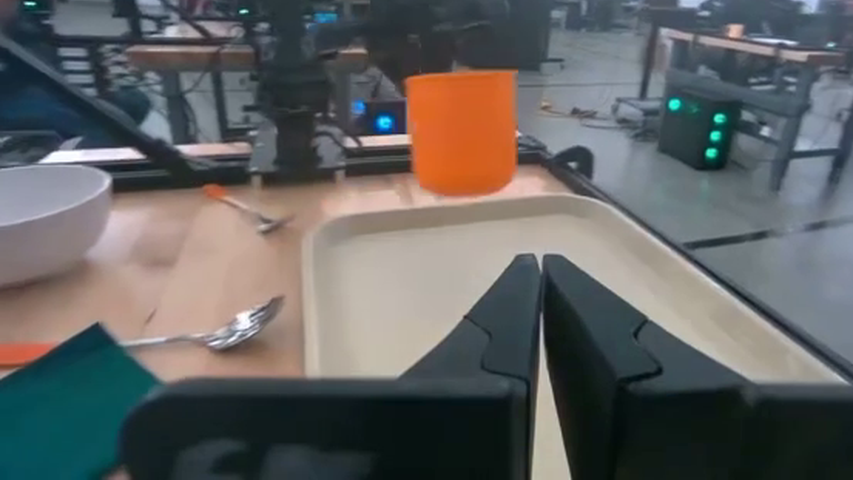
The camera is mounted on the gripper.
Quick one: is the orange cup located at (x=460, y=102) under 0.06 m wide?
No.
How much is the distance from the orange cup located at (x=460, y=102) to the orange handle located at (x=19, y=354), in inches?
14.5 in.
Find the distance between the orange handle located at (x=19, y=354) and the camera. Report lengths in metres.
0.356 m.
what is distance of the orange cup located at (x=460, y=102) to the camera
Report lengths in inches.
14.1 in.
